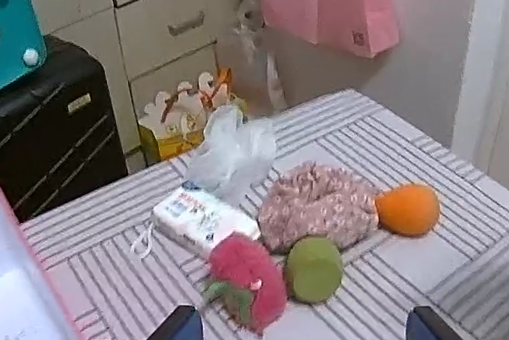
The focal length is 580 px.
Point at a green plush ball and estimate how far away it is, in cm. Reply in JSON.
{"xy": [314, 269], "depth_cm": 39.4}
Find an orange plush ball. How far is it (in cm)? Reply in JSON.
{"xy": [409, 209], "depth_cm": 44.4}
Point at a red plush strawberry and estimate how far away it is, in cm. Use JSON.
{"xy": [250, 283], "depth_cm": 37.1}
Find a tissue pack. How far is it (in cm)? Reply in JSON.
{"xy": [203, 224], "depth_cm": 43.8}
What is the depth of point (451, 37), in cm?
96.9
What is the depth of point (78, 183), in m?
1.02
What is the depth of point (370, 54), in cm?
103.1
